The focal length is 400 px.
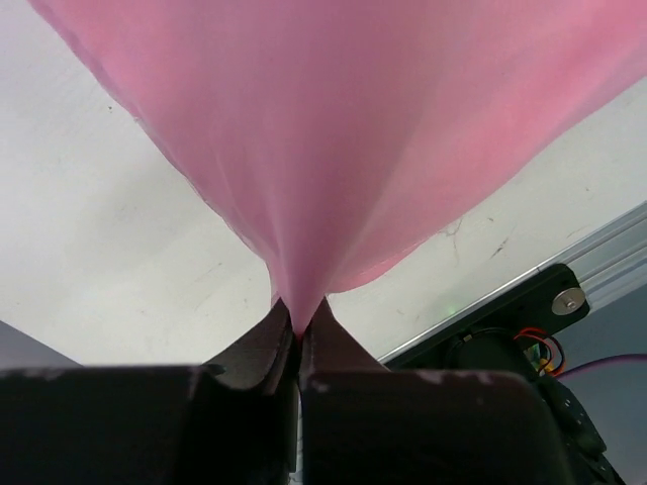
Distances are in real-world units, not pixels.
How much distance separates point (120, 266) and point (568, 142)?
1.022 ft

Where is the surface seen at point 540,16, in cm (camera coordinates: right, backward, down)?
(11.3, -20.3, -11.9)

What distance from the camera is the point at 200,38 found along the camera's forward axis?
0.626 feet

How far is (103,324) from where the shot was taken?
11.63 inches

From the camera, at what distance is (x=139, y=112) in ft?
0.703

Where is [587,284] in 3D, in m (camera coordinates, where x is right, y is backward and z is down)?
(0.227, -0.335, 0.032)

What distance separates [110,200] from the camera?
9.60 inches

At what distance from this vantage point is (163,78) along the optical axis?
0.202 metres

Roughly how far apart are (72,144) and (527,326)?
37.1cm

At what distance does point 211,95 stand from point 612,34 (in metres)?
0.222

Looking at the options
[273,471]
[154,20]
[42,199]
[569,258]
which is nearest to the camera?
[273,471]

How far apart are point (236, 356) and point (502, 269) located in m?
0.282

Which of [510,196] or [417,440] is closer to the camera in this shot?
[417,440]

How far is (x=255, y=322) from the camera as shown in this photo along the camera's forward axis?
31.2 cm

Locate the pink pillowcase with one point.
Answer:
(354, 131)

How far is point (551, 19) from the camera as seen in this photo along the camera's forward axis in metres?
0.206

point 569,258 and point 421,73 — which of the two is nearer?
point 421,73

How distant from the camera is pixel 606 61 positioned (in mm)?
229
